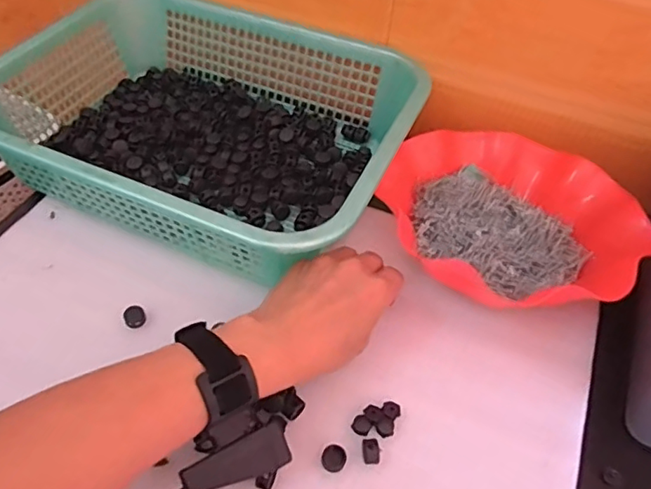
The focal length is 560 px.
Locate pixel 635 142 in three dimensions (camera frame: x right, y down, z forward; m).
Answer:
(0.293, -0.097, 0.541)

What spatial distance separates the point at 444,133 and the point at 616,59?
165 millimetres

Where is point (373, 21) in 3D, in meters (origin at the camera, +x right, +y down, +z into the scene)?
(0.050, -0.232, 0.579)

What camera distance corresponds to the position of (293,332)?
1.242ft

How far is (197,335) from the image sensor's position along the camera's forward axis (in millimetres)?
365

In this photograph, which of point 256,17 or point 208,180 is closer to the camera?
point 208,180

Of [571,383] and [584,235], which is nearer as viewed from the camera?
[571,383]

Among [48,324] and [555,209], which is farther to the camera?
[555,209]

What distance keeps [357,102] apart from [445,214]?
0.598 feet

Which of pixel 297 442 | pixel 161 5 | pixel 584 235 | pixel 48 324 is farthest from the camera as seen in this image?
pixel 161 5

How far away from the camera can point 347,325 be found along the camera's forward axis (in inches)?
15.41

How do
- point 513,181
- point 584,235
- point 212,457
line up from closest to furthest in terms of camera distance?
1. point 212,457
2. point 584,235
3. point 513,181

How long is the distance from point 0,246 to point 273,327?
30.1 centimetres

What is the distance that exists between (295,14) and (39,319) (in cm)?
41.2

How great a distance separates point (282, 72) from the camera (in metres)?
0.64

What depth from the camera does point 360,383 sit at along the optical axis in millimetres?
431

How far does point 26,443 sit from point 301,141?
40.5 centimetres

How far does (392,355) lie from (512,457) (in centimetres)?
10.9

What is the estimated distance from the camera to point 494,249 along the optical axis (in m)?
0.48

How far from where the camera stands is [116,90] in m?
0.65

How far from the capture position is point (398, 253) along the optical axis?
1.654 feet

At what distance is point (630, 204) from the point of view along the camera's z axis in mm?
504

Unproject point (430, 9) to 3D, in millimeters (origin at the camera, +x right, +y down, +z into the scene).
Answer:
(104, -232, 551)
